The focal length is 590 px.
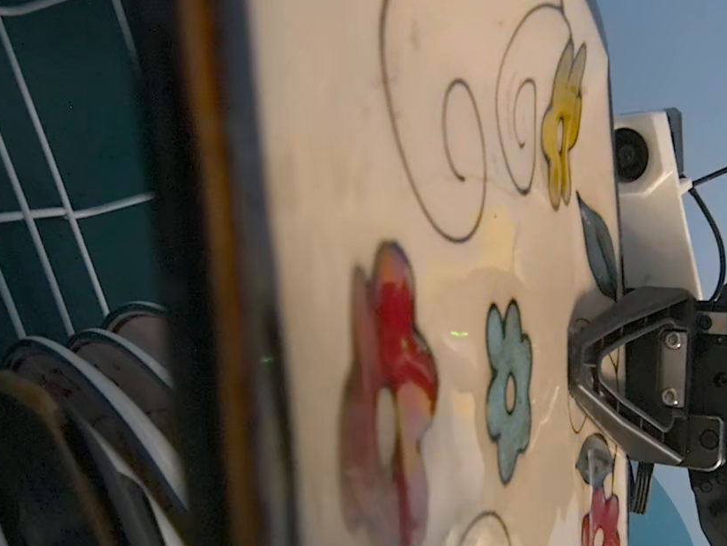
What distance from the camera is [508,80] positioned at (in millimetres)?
101

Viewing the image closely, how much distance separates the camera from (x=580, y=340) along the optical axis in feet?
0.560

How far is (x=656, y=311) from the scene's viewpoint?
0.659 ft

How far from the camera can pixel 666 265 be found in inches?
8.97

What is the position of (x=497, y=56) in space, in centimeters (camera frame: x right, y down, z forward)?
(2.2, -3.2, 9.4)

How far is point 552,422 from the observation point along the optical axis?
0.145 metres

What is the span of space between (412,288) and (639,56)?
646 mm

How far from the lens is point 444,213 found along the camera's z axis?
8.2cm

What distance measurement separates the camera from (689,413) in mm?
206

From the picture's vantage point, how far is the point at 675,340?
0.672ft

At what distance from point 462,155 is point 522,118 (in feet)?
0.104

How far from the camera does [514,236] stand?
0.113 metres

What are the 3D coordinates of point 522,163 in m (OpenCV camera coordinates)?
(0.032, -0.020, 0.114)

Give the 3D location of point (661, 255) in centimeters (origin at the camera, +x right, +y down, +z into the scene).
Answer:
(12.6, -0.6, 22.8)
